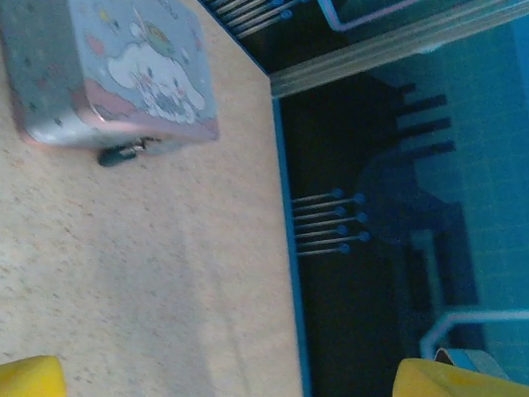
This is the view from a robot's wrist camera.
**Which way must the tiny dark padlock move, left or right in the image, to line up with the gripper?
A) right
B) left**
A

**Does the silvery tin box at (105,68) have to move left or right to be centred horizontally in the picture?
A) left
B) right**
B

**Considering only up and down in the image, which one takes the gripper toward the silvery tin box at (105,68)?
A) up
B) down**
A

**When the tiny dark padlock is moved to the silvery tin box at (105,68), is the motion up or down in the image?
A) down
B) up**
B

